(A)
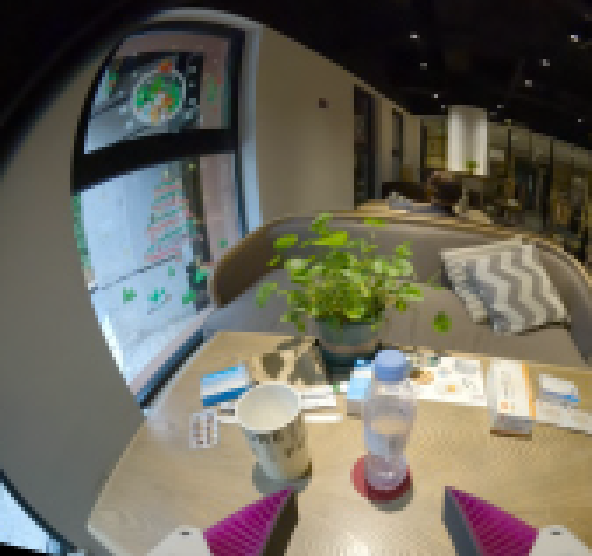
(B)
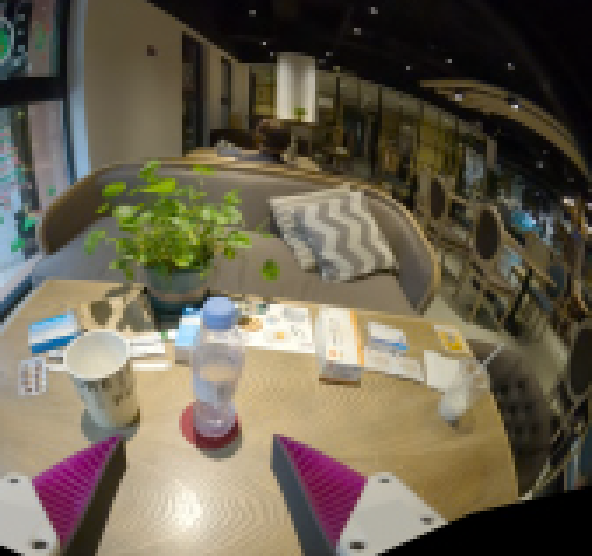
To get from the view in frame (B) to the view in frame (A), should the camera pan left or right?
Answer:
left
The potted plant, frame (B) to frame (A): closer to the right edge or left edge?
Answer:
right edge
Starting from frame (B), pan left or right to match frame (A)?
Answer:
left
